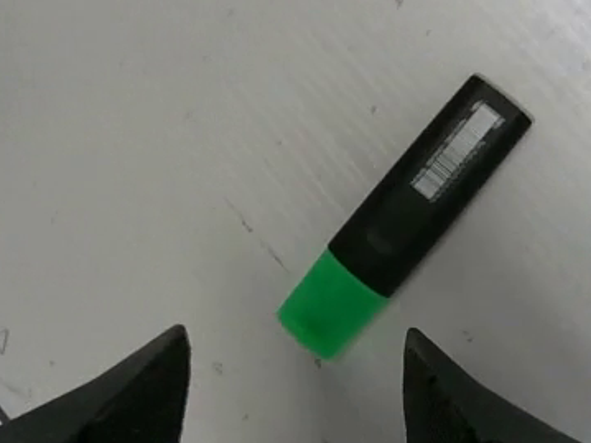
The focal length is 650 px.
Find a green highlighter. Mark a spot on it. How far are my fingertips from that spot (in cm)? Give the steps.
Where the fingertips would meet: at (294, 342), depth ≈ 14.9 cm
Green highlighter: at (428, 186), depth ≈ 20.1 cm
Ahead = object depth - fingertip depth = 20.1 - 14.9 = 5.2 cm
Right of the fingertips ≈ 4.0 cm
Down from the fingertips ≈ -4.2 cm
Distance = √(ahead² + right² + down²) = √(5.2² + 4.0² + (-4.2)²) = 7.8 cm
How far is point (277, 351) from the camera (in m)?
0.245
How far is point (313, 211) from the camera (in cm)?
22.9
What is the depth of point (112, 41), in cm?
24.0
